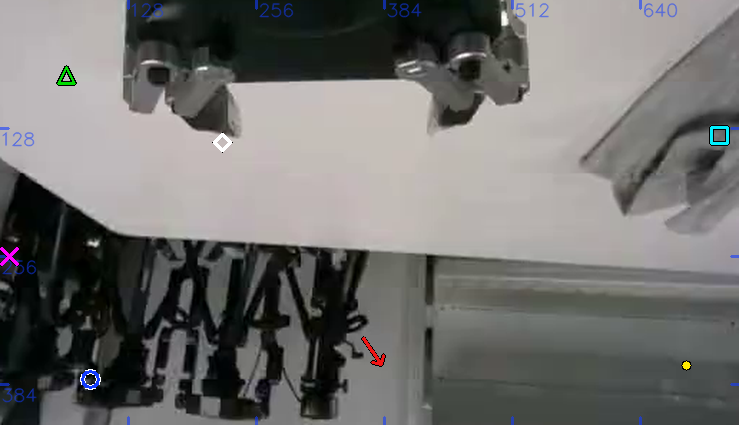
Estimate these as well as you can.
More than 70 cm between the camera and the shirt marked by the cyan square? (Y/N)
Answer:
N.
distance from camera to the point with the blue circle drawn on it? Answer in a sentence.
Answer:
The camera sees the point with the blue circle drawn on it at a depth of 108.1 cm.
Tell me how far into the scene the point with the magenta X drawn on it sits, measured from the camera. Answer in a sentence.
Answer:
The point with the magenta X drawn on it sits 120.8 cm from the camera.
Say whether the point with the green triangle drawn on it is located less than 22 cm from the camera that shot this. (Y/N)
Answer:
N.
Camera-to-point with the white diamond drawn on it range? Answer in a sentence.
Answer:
The point with the white diamond drawn on it appears at a camera distance of 40.7 cm.
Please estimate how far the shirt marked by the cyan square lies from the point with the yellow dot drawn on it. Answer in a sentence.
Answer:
The Euclidean distance from the shirt marked by the cyan square to the point with the yellow dot drawn on it measures 126.6 cm.
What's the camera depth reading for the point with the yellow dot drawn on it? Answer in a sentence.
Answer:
Seen from the camera, the point with the yellow dot drawn on it lies at a depth of 133.4 cm.
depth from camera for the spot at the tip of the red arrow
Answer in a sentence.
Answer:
The distance from the camera to the spot at the tip of the red arrow is 151.2 cm.
